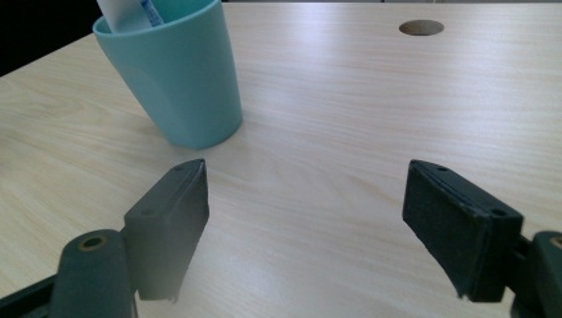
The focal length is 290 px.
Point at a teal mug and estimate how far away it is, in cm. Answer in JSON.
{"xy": [170, 58], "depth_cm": 17.9}
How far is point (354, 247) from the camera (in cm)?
16.1
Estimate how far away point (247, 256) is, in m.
0.17
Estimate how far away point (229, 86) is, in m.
0.22
